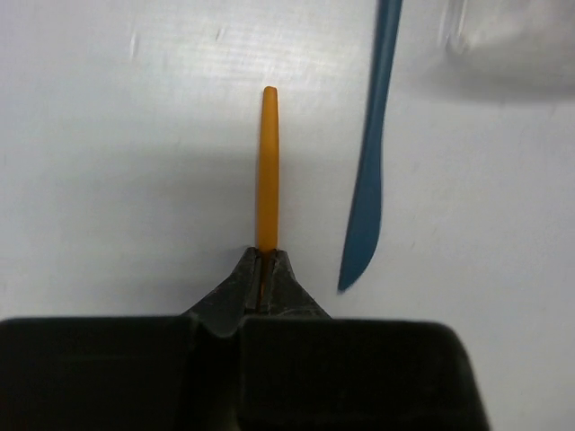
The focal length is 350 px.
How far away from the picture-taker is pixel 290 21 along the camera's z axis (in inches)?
5.10

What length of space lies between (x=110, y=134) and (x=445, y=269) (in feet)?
0.504

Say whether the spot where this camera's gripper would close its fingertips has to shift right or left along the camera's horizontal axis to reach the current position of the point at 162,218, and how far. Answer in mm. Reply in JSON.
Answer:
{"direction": "left", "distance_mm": 42}

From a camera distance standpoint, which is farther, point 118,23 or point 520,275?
point 520,275

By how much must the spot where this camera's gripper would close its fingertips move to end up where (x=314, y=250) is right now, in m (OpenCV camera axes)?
(0.020, -0.003, 0.003)

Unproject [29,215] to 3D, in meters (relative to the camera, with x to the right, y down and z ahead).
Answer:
(-0.098, -0.001, 0.136)

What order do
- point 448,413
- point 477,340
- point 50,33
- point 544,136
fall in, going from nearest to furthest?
point 448,413 < point 50,33 < point 544,136 < point 477,340

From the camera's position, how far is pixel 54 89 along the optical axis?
0.126 meters

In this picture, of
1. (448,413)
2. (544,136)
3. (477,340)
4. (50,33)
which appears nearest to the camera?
(448,413)

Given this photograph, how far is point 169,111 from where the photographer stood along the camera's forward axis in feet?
0.434

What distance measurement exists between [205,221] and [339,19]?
0.093 meters

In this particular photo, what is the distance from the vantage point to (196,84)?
0.131 metres

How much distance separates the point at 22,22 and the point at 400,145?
14.5cm

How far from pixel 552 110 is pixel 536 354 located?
121mm

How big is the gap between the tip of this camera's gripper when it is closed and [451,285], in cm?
8.8

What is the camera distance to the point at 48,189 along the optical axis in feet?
0.440

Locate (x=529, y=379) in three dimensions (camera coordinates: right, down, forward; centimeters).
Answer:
(13.1, 8.5, 18.4)

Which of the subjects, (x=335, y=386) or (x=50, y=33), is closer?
(x=335, y=386)

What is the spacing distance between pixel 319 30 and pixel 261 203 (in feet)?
0.227

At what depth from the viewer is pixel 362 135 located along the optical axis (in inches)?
5.62

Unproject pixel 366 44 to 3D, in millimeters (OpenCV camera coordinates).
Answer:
(33, -67, 134)

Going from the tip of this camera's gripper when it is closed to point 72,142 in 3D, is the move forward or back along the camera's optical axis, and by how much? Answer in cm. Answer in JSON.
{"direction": "back", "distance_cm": 1.8}

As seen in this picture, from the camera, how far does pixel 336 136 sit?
5.57 inches

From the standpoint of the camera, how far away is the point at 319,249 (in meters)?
0.152

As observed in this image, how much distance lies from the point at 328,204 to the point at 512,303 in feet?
0.353

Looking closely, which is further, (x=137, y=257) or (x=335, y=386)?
(x=137, y=257)

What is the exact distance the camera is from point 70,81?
12.6 centimetres
